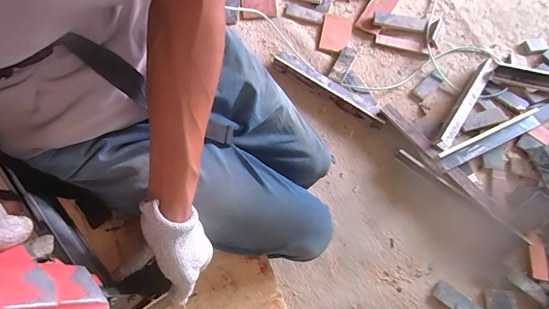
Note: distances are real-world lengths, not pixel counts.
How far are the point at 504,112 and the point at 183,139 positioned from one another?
1.525 m

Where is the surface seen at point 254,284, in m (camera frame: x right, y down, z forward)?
(-0.031, 0.191, 0.479)

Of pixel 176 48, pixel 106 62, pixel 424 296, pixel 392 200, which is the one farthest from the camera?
pixel 392 200

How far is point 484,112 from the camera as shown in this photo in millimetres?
1447

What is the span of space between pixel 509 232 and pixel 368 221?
1.598 ft

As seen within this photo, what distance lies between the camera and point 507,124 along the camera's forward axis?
1425mm

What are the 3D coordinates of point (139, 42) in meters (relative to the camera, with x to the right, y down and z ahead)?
(-0.157, -0.129, 0.373)

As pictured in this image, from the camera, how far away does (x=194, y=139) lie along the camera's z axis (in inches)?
13.52

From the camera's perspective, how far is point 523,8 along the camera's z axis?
1.757 metres

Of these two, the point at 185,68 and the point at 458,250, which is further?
the point at 458,250

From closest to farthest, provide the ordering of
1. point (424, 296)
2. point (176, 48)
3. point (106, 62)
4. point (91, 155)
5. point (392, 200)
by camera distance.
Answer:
point (176, 48) < point (106, 62) < point (91, 155) < point (424, 296) < point (392, 200)

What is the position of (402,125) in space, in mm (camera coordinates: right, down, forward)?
(495, -111, 1357)

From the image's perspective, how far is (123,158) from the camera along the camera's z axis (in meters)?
0.412

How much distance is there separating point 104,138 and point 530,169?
1526 millimetres

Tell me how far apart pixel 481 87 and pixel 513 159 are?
0.326m

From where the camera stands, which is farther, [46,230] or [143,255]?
[143,255]

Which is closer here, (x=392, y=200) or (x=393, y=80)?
(x=392, y=200)

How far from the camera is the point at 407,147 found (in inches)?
52.04

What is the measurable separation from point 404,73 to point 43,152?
146.4 centimetres

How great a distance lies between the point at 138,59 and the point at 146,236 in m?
0.205

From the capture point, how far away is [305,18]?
1615 millimetres

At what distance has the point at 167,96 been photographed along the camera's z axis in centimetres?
32.8

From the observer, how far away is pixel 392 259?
3.897ft
